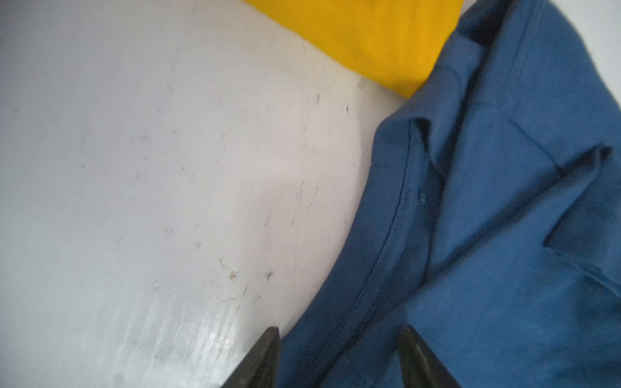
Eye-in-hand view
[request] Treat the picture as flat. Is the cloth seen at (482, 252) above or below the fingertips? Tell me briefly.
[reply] In the picture, the cloth seen at (482, 252) is above the fingertips.
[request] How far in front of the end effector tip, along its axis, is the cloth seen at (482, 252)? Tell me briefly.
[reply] Still 19 mm.
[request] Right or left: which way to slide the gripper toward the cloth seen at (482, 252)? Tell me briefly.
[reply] Right, that's it.
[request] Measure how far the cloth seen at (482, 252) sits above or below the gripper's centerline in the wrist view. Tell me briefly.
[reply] The cloth seen at (482, 252) is 22 mm up.
